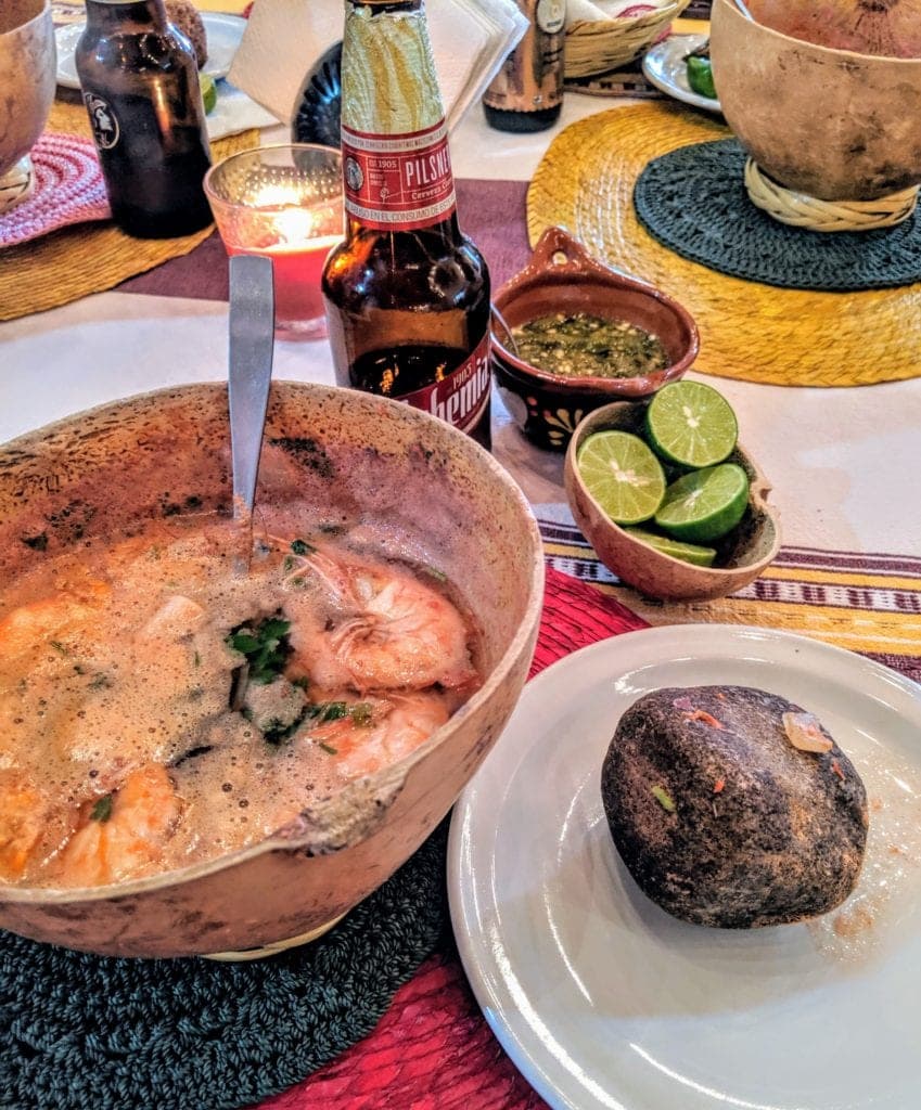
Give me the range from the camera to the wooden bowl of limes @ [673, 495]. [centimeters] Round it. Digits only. 53
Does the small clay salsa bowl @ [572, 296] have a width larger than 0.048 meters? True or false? True.
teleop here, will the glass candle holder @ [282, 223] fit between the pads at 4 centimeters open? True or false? False.
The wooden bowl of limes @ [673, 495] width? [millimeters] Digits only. 83
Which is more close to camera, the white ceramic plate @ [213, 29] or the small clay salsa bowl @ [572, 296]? small clay salsa bowl
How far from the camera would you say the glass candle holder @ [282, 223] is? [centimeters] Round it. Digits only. 64
